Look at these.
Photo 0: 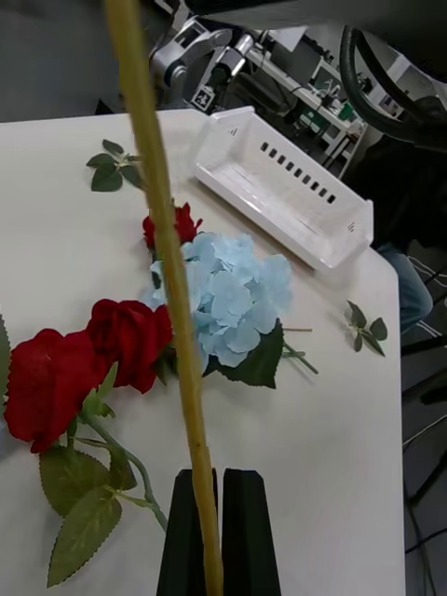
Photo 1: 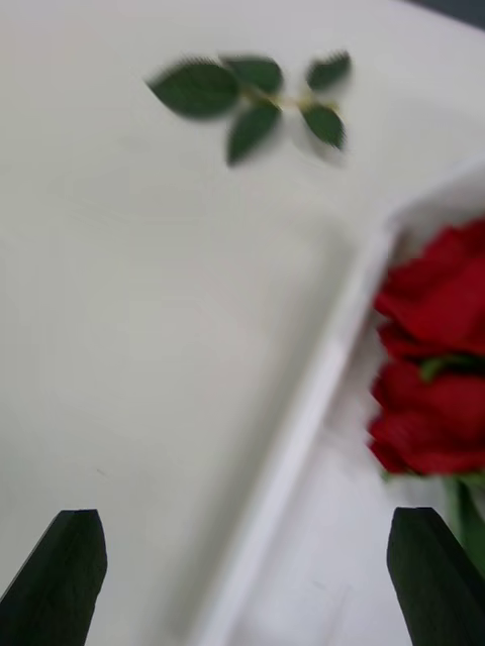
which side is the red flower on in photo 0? left
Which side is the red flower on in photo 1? right
